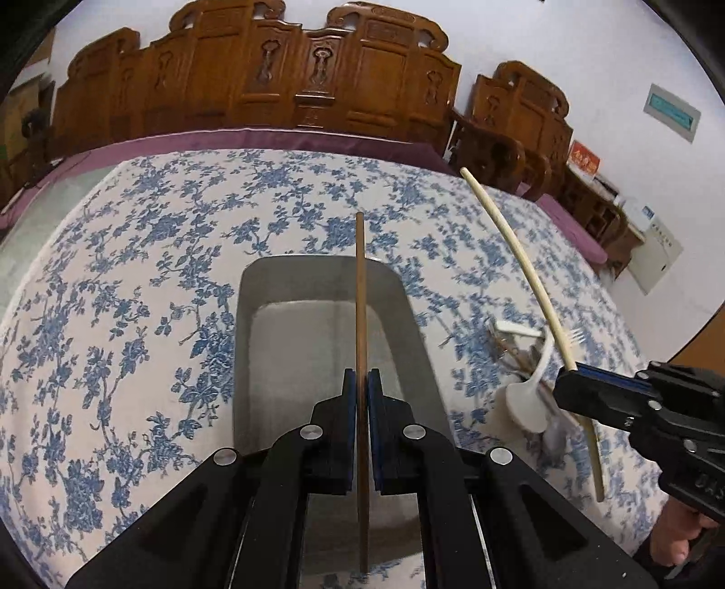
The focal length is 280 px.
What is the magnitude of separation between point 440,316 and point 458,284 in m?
0.066

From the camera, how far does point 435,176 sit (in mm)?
542

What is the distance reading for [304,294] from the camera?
0.241 metres

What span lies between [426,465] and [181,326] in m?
0.223

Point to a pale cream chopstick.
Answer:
(521, 254)

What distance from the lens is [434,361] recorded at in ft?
0.788

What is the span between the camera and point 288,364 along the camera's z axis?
206 millimetres

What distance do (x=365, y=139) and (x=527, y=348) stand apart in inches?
38.91

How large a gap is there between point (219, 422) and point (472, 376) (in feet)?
0.707

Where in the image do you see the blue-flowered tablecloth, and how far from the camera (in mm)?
(136, 272), 224 mm

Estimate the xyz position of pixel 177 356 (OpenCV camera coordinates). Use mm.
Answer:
(-148, 39, 186)

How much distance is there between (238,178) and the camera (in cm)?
37.5

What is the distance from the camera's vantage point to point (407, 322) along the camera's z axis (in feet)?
0.678

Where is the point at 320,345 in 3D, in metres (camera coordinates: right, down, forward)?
(-0.034, 0.030, 0.224)

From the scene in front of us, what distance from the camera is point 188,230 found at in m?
0.279

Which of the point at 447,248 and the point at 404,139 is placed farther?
the point at 404,139

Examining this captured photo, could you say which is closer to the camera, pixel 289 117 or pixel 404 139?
pixel 289 117

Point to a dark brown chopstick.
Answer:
(360, 290)

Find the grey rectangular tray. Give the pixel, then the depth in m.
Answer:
(254,290), 0.210 m

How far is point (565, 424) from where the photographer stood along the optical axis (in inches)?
8.65

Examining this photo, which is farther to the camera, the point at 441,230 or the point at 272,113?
the point at 272,113
